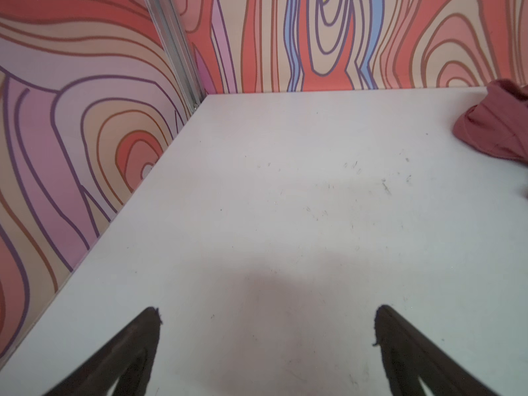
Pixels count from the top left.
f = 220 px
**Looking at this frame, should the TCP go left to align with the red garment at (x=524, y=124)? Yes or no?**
no

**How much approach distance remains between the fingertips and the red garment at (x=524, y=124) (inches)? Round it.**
6 inches

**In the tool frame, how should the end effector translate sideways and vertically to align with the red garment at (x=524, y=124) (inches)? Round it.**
10 inches to the right; 2 inches up

